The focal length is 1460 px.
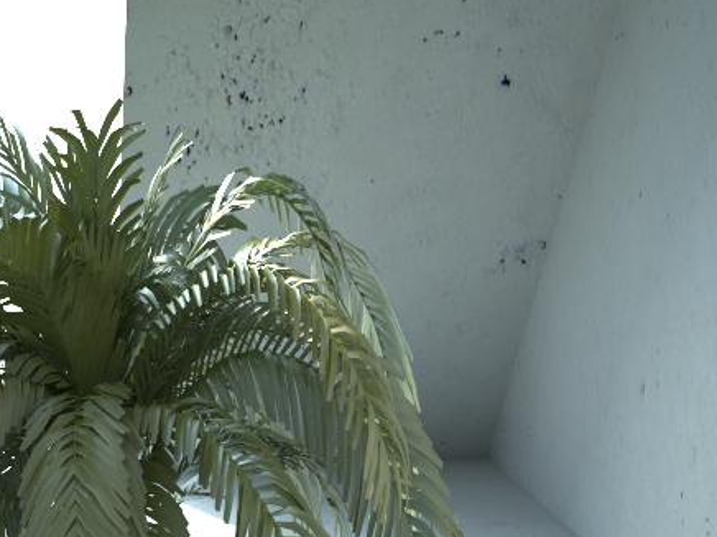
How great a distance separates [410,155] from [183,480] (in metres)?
1.01

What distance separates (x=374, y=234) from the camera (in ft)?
10.2

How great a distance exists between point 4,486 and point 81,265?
11.2 inches

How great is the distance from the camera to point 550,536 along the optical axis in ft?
9.98

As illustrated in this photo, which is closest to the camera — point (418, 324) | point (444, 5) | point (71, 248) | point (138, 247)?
point (71, 248)

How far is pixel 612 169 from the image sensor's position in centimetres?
284

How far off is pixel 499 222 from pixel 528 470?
0.62 meters

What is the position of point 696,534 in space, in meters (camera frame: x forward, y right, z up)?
(2.46, 0.58, -0.46)

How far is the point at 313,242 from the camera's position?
6.87ft

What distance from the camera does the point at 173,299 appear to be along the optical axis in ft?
6.12

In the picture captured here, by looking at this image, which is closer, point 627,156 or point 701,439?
point 701,439

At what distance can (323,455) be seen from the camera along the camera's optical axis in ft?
5.89

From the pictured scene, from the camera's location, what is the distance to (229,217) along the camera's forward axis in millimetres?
2087

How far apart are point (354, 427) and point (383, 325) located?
1.52 ft

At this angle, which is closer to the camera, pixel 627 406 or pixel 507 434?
pixel 627 406

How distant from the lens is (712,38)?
2.39 m

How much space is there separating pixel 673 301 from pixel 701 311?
118mm

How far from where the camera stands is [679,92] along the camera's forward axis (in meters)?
2.52

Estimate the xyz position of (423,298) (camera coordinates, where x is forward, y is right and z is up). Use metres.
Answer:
(3.28, 0.15, -0.07)

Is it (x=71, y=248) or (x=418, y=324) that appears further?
(x=418, y=324)

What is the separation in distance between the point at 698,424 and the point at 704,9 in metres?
0.70

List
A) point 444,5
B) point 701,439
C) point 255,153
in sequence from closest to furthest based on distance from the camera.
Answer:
point 701,439
point 444,5
point 255,153

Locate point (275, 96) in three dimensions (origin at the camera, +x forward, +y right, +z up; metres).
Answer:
(2.83, -0.16, 0.33)
